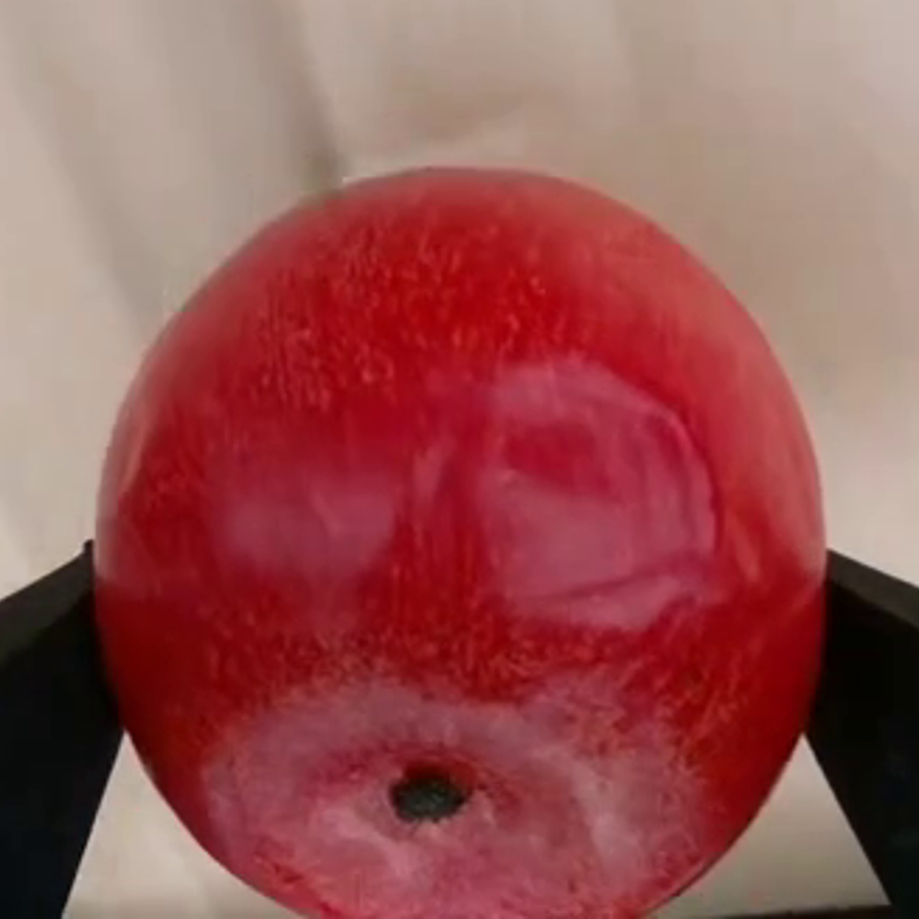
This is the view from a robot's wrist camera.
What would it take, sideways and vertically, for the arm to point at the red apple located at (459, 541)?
Left: 0 cm; up: 2 cm.
